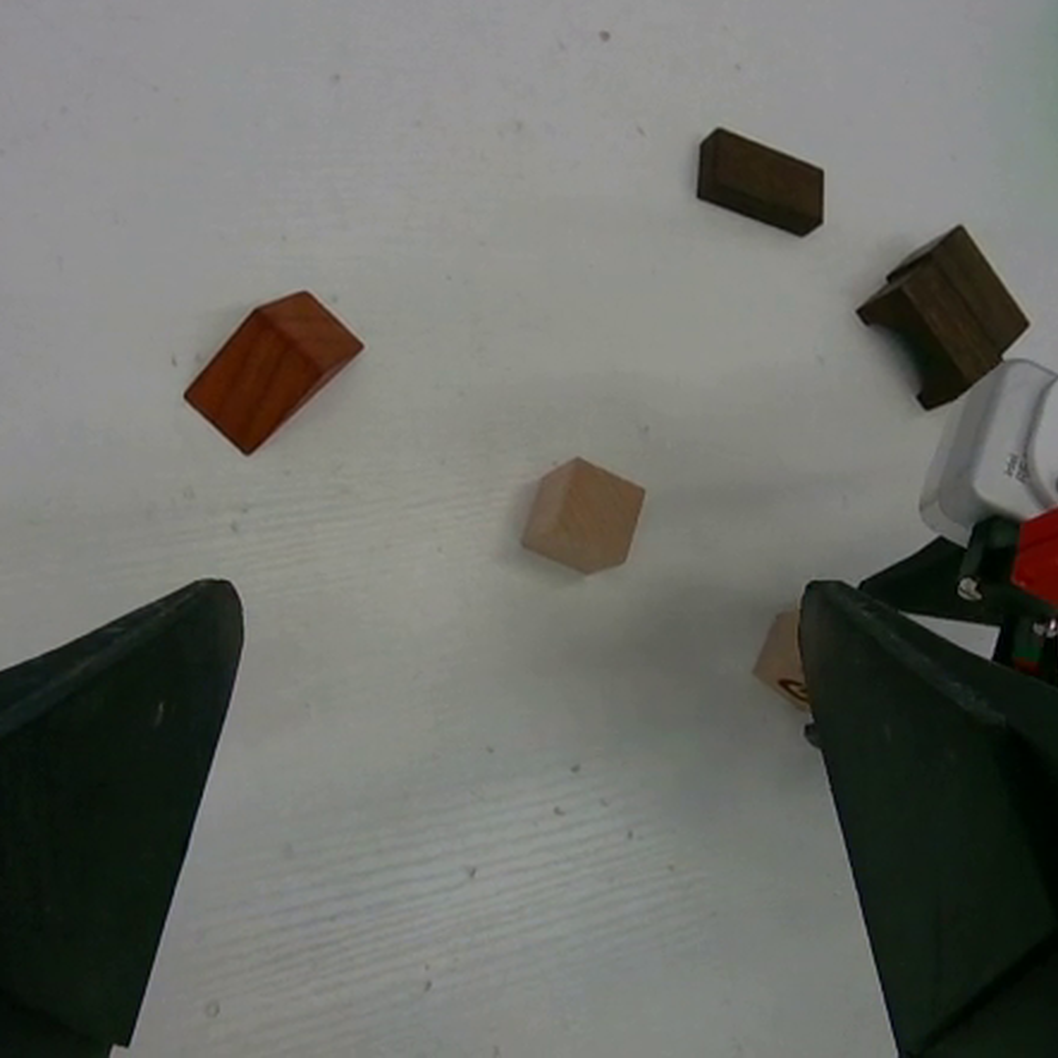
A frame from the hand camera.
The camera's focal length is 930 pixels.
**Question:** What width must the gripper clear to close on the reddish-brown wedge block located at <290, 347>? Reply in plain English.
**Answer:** My estimate is 0.03 m.

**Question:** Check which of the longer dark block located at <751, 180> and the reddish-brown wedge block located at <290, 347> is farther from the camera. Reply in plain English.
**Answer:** Looks like the longer dark block.

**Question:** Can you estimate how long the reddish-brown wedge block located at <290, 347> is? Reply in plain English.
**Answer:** 0.06 m or so.

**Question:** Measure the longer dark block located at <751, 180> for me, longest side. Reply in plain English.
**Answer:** Around 0.06 m, longest side.

